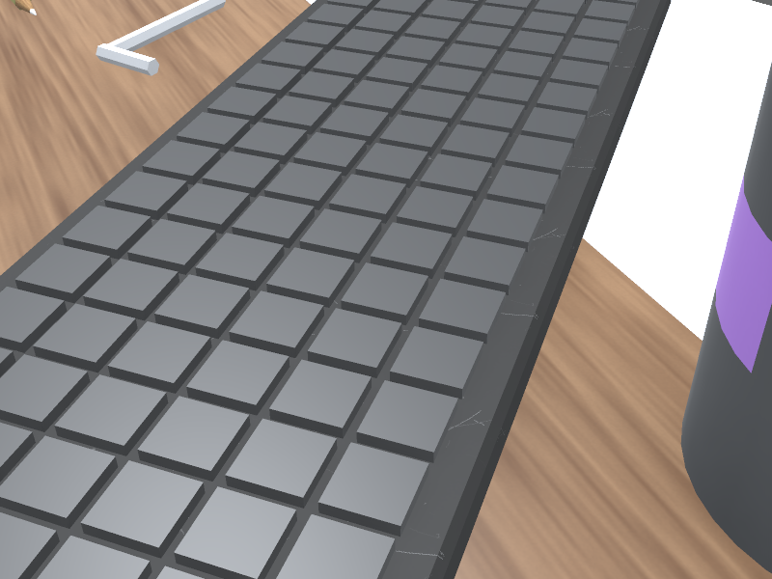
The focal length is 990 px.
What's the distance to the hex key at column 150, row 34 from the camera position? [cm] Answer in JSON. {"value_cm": 38.5}
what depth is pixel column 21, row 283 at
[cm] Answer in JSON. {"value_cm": 23.5}
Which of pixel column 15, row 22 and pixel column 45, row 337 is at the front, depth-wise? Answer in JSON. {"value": "pixel column 45, row 337"}
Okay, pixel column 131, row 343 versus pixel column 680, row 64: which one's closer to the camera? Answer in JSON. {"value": "pixel column 131, row 343"}
